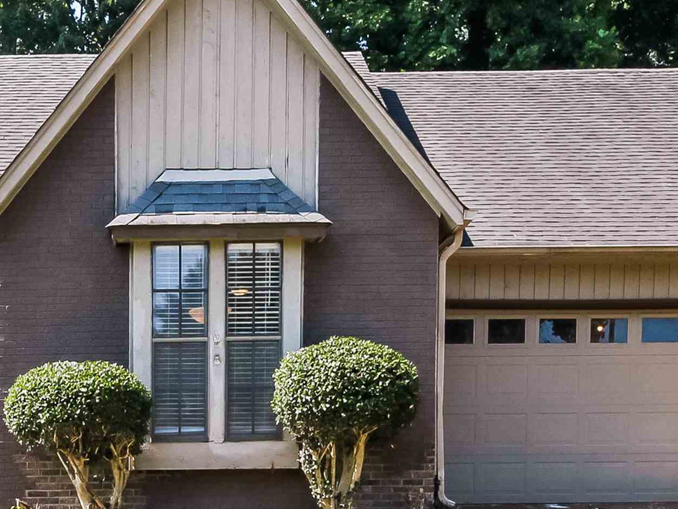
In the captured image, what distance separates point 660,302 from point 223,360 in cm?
537

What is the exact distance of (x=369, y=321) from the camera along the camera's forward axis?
1108cm

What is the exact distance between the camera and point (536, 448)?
13456 mm

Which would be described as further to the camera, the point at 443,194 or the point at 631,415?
the point at 631,415

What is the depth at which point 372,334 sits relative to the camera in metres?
11.1

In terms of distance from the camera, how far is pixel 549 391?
13.5 meters

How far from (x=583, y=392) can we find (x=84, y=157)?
6.24 m

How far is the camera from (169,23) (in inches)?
428

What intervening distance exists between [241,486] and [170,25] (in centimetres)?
434

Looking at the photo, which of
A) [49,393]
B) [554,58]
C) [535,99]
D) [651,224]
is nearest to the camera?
[49,393]

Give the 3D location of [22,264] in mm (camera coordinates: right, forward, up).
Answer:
(-2956, 10816, -96)

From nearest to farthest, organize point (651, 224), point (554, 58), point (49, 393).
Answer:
point (49, 393) → point (651, 224) → point (554, 58)

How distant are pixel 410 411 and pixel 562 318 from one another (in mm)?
3537

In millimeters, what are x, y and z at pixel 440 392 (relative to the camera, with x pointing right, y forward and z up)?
(977, 11678, -1329)

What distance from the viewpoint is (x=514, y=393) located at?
13.4 metres

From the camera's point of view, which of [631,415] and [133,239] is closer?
[133,239]

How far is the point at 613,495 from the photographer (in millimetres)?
13577

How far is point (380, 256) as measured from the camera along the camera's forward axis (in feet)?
36.4

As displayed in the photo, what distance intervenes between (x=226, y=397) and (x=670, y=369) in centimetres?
551

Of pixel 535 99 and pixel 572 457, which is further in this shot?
pixel 535 99

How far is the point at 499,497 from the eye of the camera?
529 inches

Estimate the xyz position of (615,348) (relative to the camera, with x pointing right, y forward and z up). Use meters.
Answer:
(3.08, 13.56, -1.03)

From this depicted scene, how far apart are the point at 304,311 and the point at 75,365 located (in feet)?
7.06
